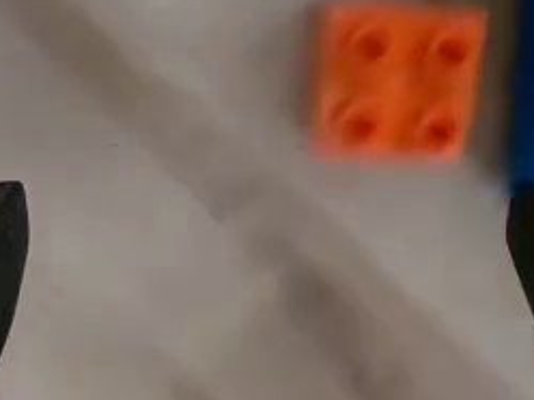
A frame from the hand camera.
the orange block seen at (401, 50) width across = 33 mm.
